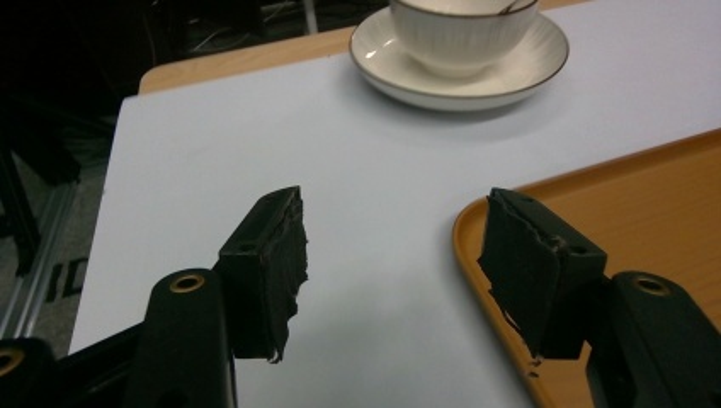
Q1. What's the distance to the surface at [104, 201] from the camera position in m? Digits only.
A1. 0.263

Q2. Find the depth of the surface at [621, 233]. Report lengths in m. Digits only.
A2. 0.213

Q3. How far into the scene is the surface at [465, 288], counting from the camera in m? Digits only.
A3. 0.201

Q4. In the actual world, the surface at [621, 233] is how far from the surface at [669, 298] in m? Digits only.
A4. 0.178

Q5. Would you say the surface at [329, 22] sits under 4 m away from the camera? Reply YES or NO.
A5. YES

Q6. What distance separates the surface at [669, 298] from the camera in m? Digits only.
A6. 0.064

